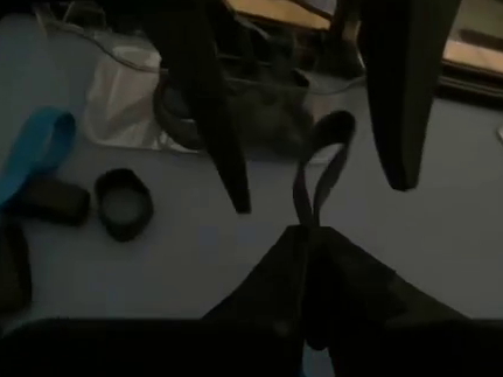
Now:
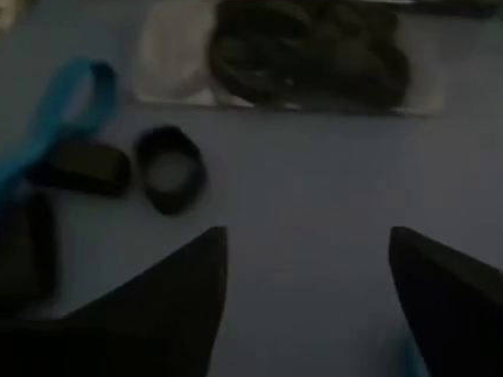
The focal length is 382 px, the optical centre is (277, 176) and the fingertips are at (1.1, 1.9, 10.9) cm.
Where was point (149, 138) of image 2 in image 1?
[107, 178]
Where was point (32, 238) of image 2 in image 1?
[13, 261]
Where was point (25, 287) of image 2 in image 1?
[8, 303]
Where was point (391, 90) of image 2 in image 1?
[299, 143]
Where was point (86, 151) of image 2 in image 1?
[57, 190]
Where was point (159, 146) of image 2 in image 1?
[113, 184]
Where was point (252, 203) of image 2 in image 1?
[189, 233]
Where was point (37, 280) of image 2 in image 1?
[20, 297]
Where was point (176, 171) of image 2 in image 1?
[128, 206]
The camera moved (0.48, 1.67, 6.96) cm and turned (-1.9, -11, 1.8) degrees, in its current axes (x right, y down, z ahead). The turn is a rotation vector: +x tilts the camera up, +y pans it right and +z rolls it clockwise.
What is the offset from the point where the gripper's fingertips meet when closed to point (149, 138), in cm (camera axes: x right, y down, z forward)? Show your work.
Match in image 1: (107, 178)
Lens distortion: small
With the camera's turn undone = (107, 178) rotated by (1.9, 11, -1.8) degrees = (189, 169)
Disparity in x = 189 − 149 = 40 px
Pixels from centre = 189 − 277 = -88 px
Depth = (focal length × move right − pixels from centre × move ahead) ÷ disparity = (382 × 0.48 − (-88) × 6.96) ÷ 40 = (183.36 − (-612.48)) ÷ 40 = 795.84 ÷ 40 = 19.9 cm
Right of the camera = (x − centre x) × depth ÷ focal length = (149 − 277) × 19.9 ÷ 382 = -6.7 cm
Down from the camera = (y − centre y) × depth ÷ focal length = (138 − 176) × 19.9 ÷ 382 = -2.0 cm
Offset = (right, down, depth) − fingertips = (-6.7, -2.0, 19.9) − (1.1, 1.9, 10.9) = (-7.8, -3.9, 9.0) cm
Is that point where the fingertips would close? no
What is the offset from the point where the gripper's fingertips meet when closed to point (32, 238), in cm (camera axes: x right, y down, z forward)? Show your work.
Match in image 1: (13, 261)
Lens distortion: small
With the camera's turn undone = (13, 261) rotated by (1.9, 11, -1.8) degrees = (113, 246)
Disparity in x = 113 − 32 = 81 px
Pixels from centre = 113 − 277 = -164 px
Depth = (focal length × move right − pixels from centre × move ahead) ÷ disparity = (382 × 0.48 − (-164) × 6.96) ÷ 81 = (183.36 − (-1141.44)) ÷ 81 = 1324.8 ÷ 81 = 16.4 cm
Right of the camera ≈ -10.7 cm
Down from the camera ≈ 2.7 cm
Offset = (right, down, depth) − fingertips = (-10.7, 2.7, 16.4) − (1.1, 1.9, 10.9) = (-11.8, 0.8, 5.5) cm
Is that point where the fingertips would close? no
